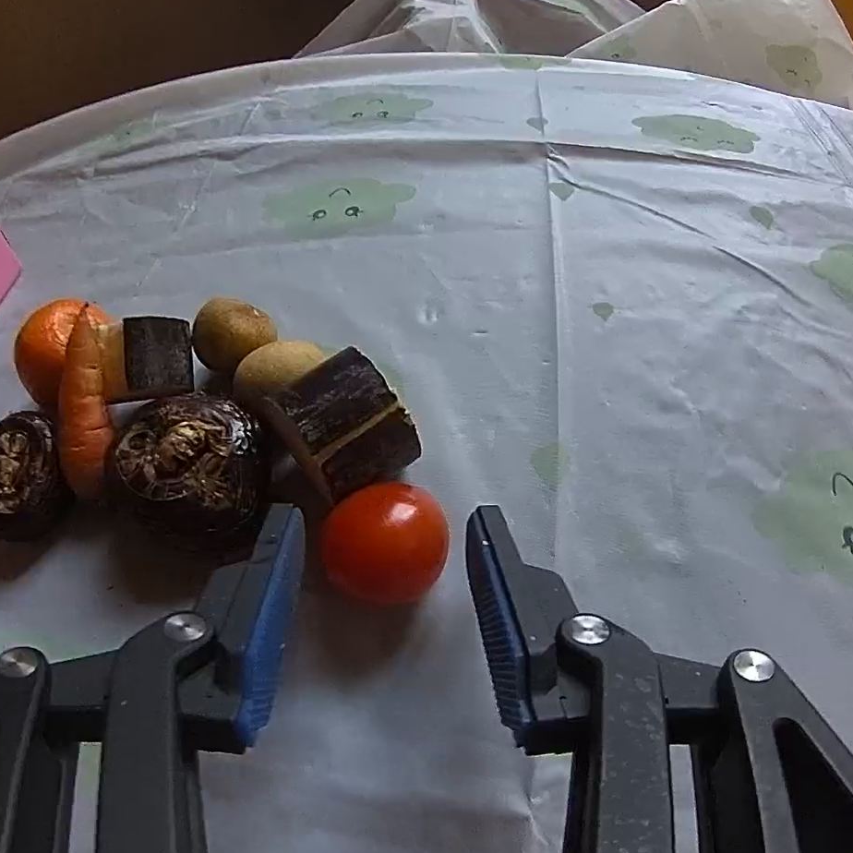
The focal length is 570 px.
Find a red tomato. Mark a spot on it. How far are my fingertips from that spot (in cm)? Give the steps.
Where the fingertips would meet: pixel (387, 528), depth ~ 12.9 cm
Red tomato: pixel (384, 541), depth ~ 11.8 cm
Ahead = object depth - fingertip depth = 11.8 - 12.9 = -1.1 cm
Right of the fingertips ~ -0.1 cm
Down from the fingertips ~ 0.0 cm
Distance = sqrt(ahead**2 + right**2 + down**2) = sqrt((-1.1)**2 + (-0.1)**2 + 0.0**2) = 1.1 cm
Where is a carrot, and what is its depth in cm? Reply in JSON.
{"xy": [87, 433], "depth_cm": 14.7}
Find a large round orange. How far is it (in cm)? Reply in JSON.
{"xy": [41, 341], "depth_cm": 16.5}
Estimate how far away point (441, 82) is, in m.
0.308
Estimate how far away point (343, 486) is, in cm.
13.0
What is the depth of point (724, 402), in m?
0.150
